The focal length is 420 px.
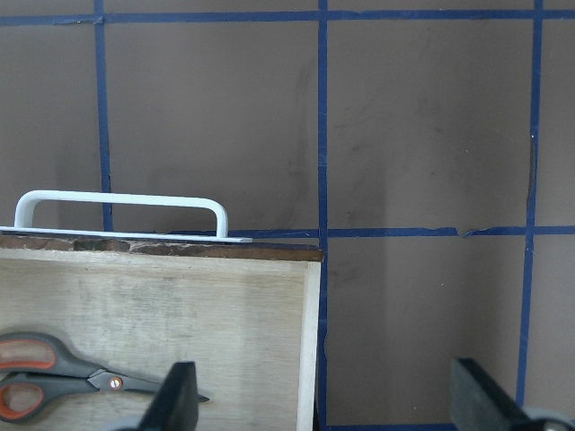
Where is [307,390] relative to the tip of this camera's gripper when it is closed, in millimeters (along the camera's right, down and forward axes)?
(2, 90, 190)

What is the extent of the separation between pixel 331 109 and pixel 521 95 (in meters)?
0.214

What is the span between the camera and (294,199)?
1.556ft

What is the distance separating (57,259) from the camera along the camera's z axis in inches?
12.34

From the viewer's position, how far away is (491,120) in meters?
0.467

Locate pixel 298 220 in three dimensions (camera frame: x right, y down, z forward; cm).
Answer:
(0.7, 0.9, 47.7)

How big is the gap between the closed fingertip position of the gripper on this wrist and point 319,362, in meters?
0.354

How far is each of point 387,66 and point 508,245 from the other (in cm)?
24.8

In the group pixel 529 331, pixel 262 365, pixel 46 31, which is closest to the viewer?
pixel 262 365

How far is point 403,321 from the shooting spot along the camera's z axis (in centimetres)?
48.9

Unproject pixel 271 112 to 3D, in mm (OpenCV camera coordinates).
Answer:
(-23, -112, 465)

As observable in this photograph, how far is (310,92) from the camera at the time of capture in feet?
1.518

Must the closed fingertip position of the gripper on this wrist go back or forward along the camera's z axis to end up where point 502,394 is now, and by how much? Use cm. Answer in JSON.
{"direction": "back", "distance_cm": 4.2}

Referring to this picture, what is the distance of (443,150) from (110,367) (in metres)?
0.405

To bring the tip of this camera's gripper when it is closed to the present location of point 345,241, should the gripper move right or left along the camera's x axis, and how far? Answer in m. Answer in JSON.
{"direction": "right", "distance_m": 0.050}

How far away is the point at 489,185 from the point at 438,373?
0.230m

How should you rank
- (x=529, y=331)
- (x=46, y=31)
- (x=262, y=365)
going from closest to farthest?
(x=262, y=365) < (x=46, y=31) < (x=529, y=331)

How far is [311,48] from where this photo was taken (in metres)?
0.458

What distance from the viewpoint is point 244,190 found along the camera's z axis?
1.552ft

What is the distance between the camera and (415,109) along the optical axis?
1.527 feet

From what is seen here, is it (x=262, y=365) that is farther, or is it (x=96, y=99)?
(x=96, y=99)

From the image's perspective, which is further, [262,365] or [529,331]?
[529,331]

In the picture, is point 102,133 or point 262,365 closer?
point 262,365

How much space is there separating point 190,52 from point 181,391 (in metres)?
0.412

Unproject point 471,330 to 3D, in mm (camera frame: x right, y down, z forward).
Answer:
(211, 140, 490)

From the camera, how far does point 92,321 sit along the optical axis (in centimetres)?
36.3

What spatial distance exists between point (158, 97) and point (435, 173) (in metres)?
0.323
